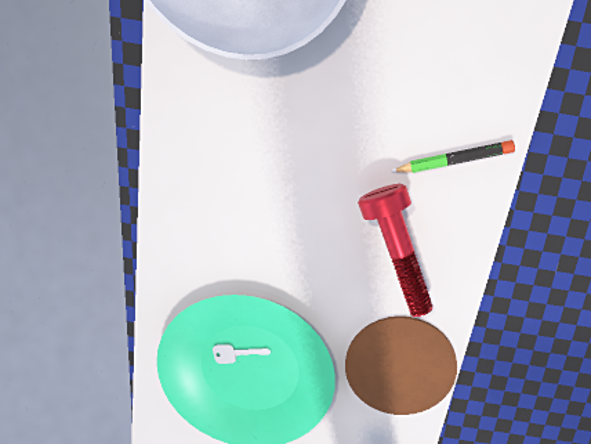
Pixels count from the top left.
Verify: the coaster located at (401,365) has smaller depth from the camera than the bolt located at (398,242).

Nope

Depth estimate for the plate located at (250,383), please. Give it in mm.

Measured from the camera, the plate located at (250,383) is 442 mm away.

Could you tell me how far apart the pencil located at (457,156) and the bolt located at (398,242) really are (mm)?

Taking depth into account, the pencil located at (457,156) and the bolt located at (398,242) are 77 mm apart.

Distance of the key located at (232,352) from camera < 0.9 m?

Yep

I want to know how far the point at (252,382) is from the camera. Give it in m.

The point at (252,382) has a depth from the camera of 0.441 m.

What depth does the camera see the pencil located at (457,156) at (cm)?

From where the picture was taken, the pencil located at (457,156) is about 33.9 cm away.

